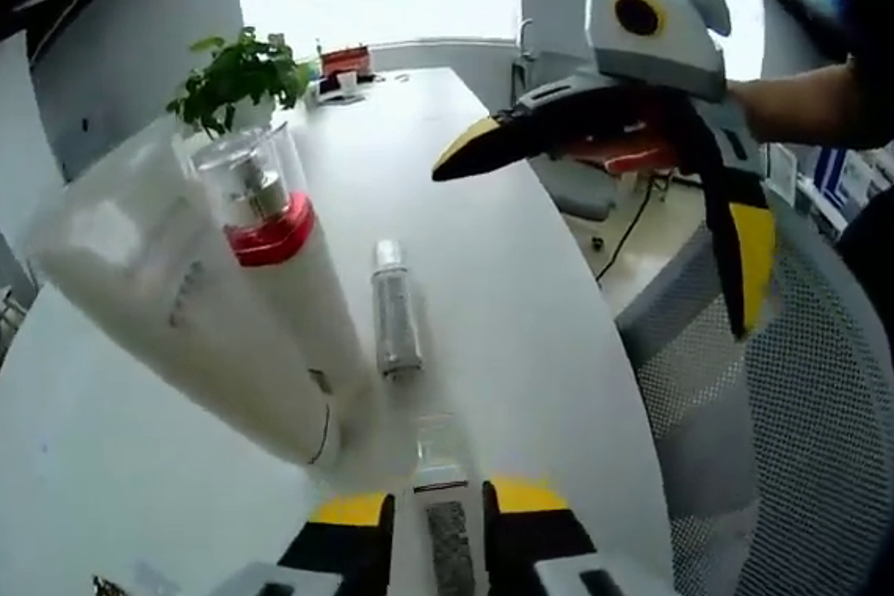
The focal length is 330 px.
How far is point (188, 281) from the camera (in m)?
0.074
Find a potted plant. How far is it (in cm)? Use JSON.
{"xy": [223, 94], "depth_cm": 52.2}
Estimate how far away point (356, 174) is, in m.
0.423
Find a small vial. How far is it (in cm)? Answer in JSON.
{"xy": [399, 348], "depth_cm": 20.4}
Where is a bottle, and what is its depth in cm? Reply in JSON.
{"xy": [251, 170], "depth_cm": 9.7}
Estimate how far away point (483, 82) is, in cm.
167.6
